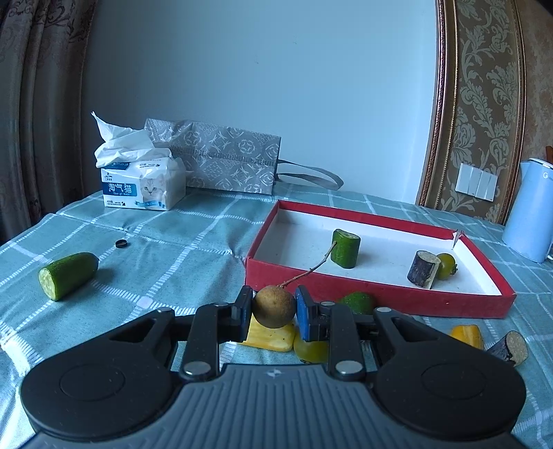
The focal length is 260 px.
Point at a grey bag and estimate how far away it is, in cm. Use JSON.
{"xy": [223, 158], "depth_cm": 49.0}
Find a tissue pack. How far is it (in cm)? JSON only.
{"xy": [154, 184], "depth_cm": 36.8}
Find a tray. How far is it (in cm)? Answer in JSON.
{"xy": [292, 240], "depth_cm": 34.3}
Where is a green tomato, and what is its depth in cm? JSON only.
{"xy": [448, 265], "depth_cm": 26.9}
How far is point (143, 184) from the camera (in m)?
0.367
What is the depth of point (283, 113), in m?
0.721
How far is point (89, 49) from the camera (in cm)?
64.6
